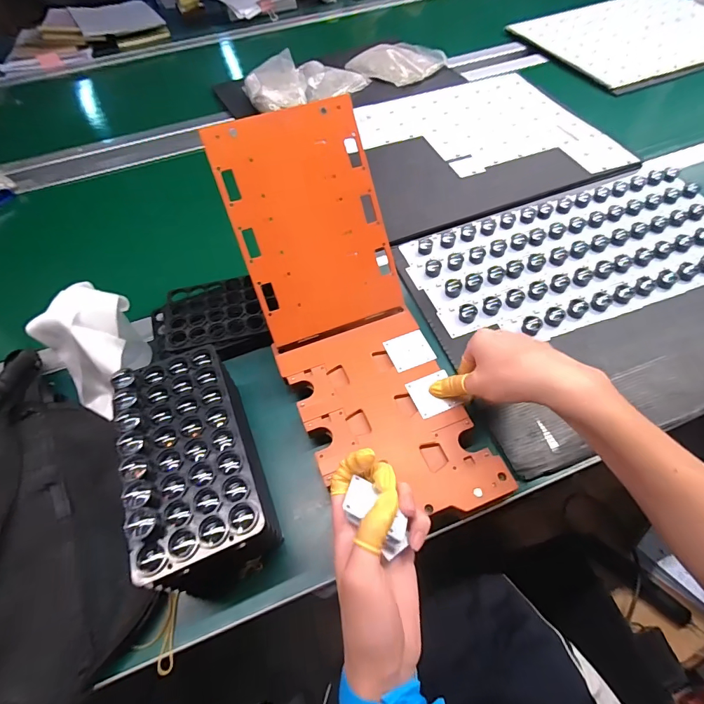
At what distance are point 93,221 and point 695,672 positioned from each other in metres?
1.399

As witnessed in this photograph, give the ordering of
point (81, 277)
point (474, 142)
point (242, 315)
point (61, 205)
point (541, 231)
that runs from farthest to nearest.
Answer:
1. point (81, 277)
2. point (61, 205)
3. point (474, 142)
4. point (541, 231)
5. point (242, 315)

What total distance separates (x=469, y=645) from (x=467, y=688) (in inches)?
1.51

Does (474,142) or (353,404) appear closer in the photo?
(353,404)

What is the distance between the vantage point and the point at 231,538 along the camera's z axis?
1.010ft

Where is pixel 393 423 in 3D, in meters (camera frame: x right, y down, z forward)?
(0.042, 0.073, 0.412)

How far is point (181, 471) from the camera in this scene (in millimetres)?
338

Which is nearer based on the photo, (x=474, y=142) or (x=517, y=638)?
(x=517, y=638)

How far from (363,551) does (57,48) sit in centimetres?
142.4

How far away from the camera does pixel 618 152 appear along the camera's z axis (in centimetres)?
67.1

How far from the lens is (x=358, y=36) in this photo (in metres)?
1.289

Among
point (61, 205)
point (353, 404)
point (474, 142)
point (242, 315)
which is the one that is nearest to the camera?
point (353, 404)

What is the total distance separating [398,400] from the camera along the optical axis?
0.426 meters

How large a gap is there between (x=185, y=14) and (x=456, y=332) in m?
1.285

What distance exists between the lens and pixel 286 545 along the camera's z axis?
0.383 meters

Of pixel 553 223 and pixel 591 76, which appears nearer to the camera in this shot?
pixel 553 223

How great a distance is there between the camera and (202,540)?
306mm

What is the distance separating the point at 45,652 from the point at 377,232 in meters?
0.491

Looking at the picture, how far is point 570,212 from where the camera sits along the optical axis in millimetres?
604

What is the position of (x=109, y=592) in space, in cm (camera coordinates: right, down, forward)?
(-22.3, 22.0, 37.0)

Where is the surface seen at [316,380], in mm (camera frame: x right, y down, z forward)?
(-39, 31, 445)

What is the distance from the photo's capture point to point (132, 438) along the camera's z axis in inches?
13.44

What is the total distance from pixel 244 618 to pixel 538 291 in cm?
48.6
